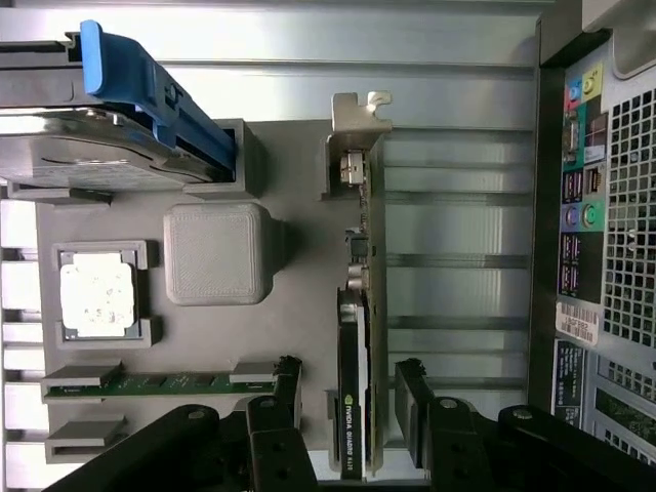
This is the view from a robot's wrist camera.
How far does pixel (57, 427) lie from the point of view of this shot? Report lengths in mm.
259 millimetres

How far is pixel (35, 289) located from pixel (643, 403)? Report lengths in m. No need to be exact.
0.36 metres

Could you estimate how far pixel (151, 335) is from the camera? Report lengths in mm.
244 millimetres

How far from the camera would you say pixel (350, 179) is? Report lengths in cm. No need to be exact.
17 centimetres

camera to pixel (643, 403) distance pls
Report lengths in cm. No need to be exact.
20 centimetres

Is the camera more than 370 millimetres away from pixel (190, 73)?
no

